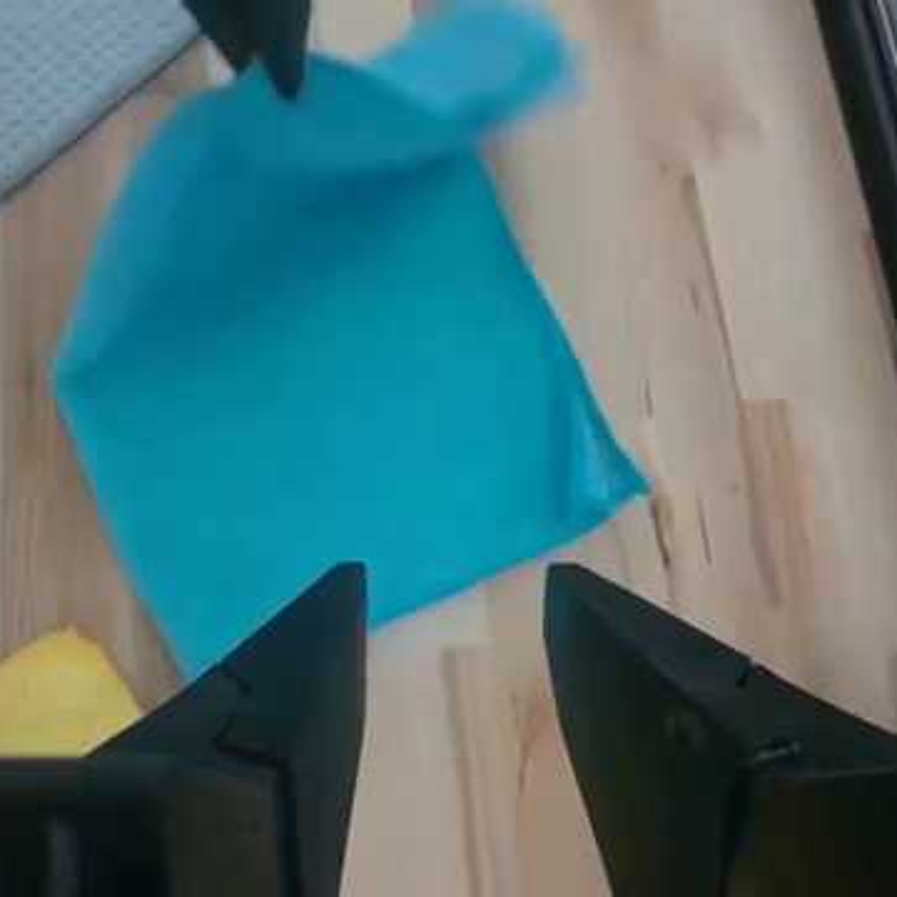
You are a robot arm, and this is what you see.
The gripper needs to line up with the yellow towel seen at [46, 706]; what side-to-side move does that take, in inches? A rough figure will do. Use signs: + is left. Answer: 5
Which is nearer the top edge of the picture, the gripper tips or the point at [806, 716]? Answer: the gripper tips
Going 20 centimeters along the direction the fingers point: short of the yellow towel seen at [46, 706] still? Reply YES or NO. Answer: NO
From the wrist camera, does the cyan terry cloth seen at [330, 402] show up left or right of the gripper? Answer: left
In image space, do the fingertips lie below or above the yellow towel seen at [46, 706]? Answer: above
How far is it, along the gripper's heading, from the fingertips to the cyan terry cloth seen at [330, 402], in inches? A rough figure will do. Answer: 8
